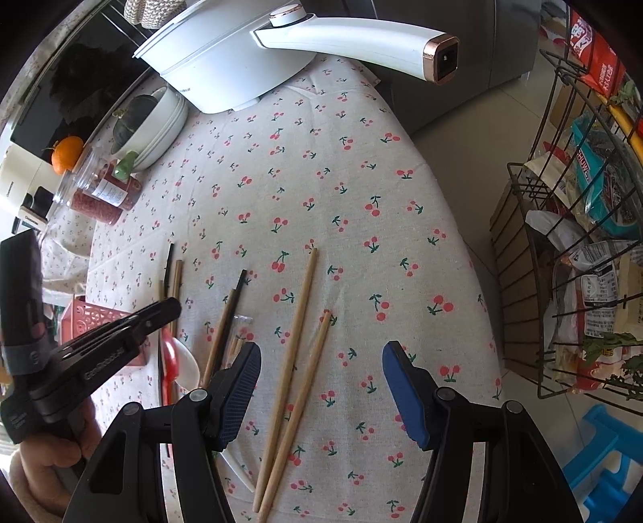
Q1. Does the surface at (423, 201) fall at a range of less than 38 centimetres from the camera? (Y/N)
A1. Y

Q2. In this picture, how far from the camera is the surface at (125, 169)?
A2. 24.9 centimetres

Q3. What is the distance between the camera and the surface at (476, 386)?
A3. 12.9 centimetres

Q4. please estimate depth for the surface at (150, 402)
A4. 21.4 centimetres

